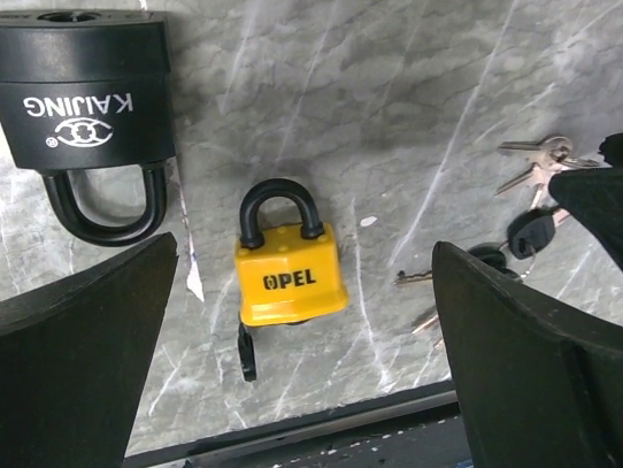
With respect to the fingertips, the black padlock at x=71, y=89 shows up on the left side of the frame.
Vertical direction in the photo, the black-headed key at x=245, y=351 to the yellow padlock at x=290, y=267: up.
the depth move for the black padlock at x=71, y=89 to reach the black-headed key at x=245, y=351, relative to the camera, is farther
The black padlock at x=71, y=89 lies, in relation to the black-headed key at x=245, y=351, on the left side of it in the image.
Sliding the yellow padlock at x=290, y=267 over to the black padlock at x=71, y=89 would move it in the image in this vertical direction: up.
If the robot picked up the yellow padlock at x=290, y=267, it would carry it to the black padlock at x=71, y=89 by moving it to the left in the frame.
